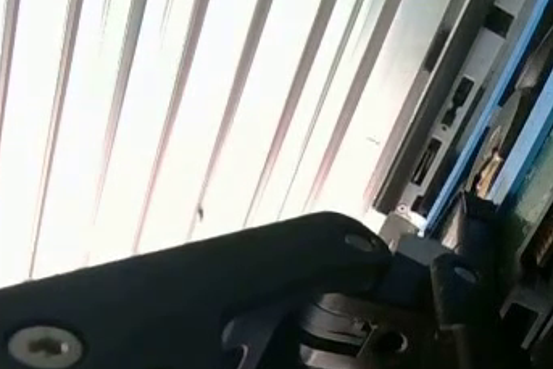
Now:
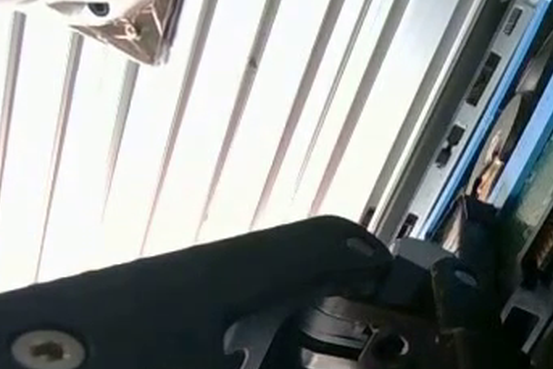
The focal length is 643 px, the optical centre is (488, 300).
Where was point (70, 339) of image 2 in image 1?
on the gripper
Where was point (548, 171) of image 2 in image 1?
moved
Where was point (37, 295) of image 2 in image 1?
on the gripper
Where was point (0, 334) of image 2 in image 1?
on the gripper
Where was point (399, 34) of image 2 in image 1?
out of view
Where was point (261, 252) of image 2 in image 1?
on the gripper
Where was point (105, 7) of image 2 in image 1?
out of view
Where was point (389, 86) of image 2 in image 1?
out of view
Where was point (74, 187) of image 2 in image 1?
out of view
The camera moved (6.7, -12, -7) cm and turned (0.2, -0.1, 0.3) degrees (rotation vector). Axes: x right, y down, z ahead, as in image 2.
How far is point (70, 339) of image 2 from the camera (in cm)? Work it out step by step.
Same point in image 1: it moves with the camera, so can't triangulate
Depth ≈ 6.9 cm
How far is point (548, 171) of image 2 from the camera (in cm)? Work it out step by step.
Same point in image 1: it moved, so can't triangulate
Depth ≈ 14.1 cm
